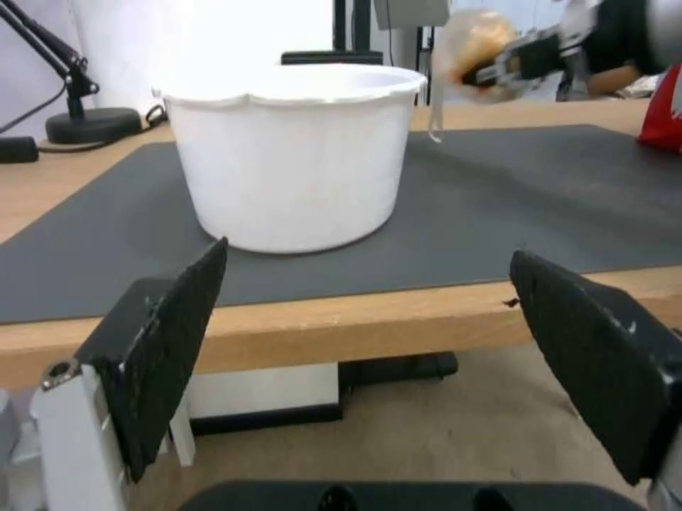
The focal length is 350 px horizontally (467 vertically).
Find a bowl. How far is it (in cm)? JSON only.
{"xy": [290, 152], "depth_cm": 24.2}
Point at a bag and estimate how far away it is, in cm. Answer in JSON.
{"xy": [474, 44], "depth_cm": 37.8}
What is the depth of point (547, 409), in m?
1.165
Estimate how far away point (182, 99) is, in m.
0.234
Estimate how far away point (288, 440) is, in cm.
109.5
